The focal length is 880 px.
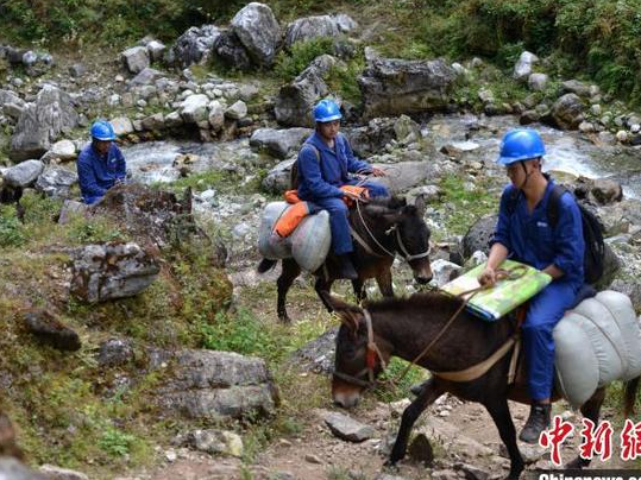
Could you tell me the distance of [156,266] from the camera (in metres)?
7.05

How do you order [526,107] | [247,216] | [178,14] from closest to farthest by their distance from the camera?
[247,216] → [526,107] → [178,14]

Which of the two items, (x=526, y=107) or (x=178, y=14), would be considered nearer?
(x=526, y=107)

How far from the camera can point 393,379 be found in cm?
765

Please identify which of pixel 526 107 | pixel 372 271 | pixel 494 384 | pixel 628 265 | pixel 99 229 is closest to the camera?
pixel 494 384

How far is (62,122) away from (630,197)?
443 inches

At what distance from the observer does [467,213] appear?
1390 cm

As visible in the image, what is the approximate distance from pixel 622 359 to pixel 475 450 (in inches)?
55.3

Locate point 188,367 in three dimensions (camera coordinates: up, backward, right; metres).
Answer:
(-0.98, -6.71, -1.02)

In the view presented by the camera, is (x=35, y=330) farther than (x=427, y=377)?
No

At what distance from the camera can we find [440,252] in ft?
40.9

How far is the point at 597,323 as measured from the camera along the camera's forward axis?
6004 millimetres

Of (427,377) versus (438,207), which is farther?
(438,207)

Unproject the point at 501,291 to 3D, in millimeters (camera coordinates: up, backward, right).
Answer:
(-344, -5857, 1202)

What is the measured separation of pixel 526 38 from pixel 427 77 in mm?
3029

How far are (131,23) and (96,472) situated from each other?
1860 cm

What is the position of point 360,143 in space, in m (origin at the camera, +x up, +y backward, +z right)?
(1.83, -16.59, 0.76)

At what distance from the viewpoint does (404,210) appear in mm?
8964

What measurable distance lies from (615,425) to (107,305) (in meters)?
4.33

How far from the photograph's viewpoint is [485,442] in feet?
23.5

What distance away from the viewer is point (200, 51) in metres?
20.2

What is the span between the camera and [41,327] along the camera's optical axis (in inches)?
239

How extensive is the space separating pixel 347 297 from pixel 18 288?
433 centimetres
